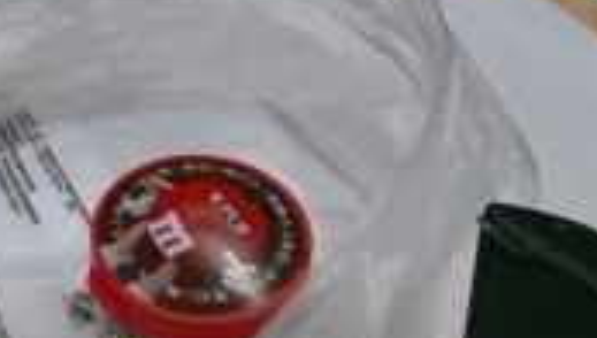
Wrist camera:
The distance between the camera and the tub near column 194, row 284 comes out to 20 cm.
The distance between the lens and the surface at column 194, row 329 is 20 cm.
The image puts the surface at column 557, row 201 at a depth of 36 cm.
Between the surface at column 70, row 125 and the surface at column 191, row 256, the nearer to the camera turns out to be the surface at column 191, row 256.
From the camera's viewpoint, the closer of the surface at column 274, row 53 and the surface at column 98, row 243 is the surface at column 98, row 243.
The distance between the camera and the surface at column 163, row 260 comes out to 20 cm.
